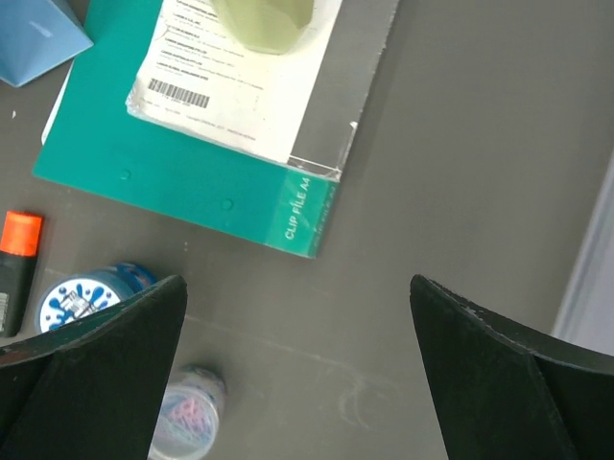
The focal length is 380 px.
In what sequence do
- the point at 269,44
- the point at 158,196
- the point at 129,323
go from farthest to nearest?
the point at 158,196, the point at 269,44, the point at 129,323

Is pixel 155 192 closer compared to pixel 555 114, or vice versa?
pixel 155 192

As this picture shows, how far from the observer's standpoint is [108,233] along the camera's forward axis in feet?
1.057

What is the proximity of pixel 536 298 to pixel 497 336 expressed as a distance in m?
0.309

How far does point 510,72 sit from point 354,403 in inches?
13.04

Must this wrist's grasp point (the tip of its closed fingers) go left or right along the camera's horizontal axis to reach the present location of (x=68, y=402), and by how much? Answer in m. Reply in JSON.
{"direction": "left", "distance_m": 0.044}

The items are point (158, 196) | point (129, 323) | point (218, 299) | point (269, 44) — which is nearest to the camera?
point (129, 323)

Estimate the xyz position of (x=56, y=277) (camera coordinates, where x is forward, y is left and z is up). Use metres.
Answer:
(0.321, 0.217, -0.038)

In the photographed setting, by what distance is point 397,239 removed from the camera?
33.5 centimetres

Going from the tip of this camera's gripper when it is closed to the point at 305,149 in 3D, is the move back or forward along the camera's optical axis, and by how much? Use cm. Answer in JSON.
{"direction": "forward", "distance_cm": 15.5}

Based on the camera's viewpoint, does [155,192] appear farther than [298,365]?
No

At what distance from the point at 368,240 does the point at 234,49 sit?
19.6 cm

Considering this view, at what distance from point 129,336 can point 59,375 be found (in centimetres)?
2.8

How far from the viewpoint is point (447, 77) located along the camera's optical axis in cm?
33.2

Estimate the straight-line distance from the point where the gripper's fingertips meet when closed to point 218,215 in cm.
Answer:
17.7

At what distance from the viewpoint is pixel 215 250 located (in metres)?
0.328

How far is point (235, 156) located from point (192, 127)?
0.135 ft

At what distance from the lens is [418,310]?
139mm

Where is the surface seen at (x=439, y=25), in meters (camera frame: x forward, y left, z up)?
(0.330, -0.118, 0.185)

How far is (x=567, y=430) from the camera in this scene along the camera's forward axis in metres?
0.063

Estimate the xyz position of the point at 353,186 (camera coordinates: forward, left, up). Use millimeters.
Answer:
(331, -41, 41)

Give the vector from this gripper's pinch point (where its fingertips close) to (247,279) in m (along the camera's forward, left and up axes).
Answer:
(0.180, 0.049, -0.020)

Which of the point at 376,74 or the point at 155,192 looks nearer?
the point at 155,192

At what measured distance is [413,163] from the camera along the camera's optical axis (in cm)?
33.3

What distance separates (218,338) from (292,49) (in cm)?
25.3

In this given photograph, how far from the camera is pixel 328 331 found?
33.5 centimetres

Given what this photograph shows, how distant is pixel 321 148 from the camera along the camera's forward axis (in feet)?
0.993
